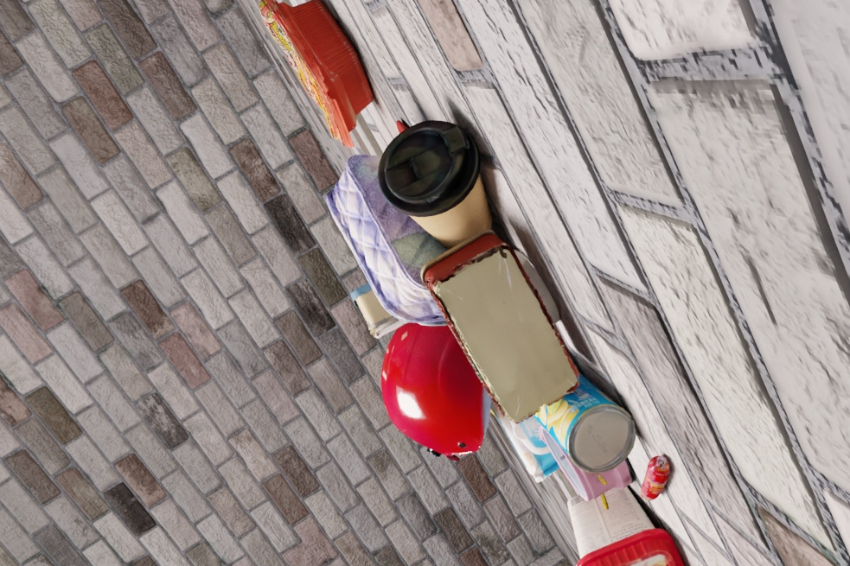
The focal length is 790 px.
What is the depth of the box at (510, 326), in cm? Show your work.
Edges: (459, 245), (550, 403)
Physical size across the line of sight ≈ 17.1 cm
Size in pixels = √((550 − 459)² + (403 − 245)²) = 182 px
Depth = focal length × physical size ÷ size in pixels = 790 × 17.1 ÷ 182 = 74.2 cm
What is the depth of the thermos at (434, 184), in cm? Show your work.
Edges: (446, 121), (446, 247)
Physical size across the line of sight ≈ 11.7 cm
Size in pixels = 247 − 121 = 126 px
Depth = focal length × physical size ÷ size in pixels = 790 × 11.7 ÷ 126 = 73.4 cm
